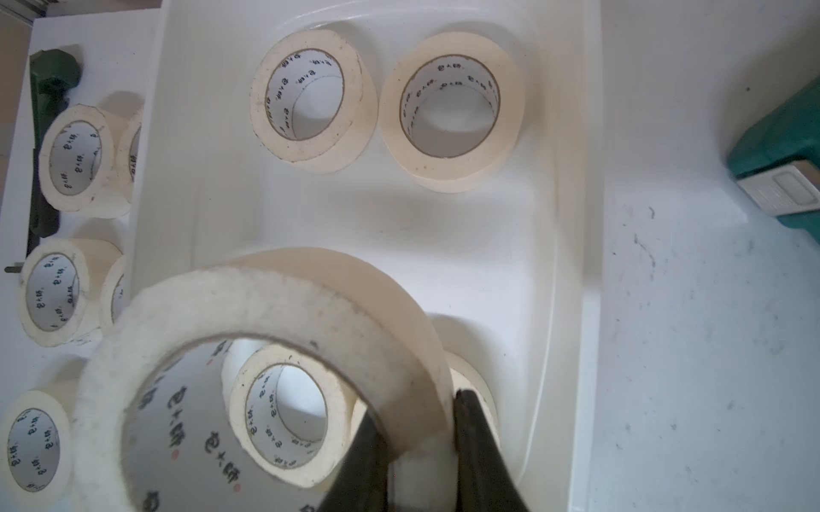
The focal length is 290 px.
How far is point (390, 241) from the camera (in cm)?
27.1
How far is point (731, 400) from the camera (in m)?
0.214
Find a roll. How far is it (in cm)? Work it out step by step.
Pixel: (314, 56)
Edge pixels: (281, 158), (349, 43)
Span in pixels = sqrt((349 - 281)^2 + (158 - 43)^2) = 134 px
Actual span: about 11.3 cm
Distance from the camera = focal length * actual span / span in pixels = 290 * 11.3 / 134 = 24.5 cm
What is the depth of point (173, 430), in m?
0.093
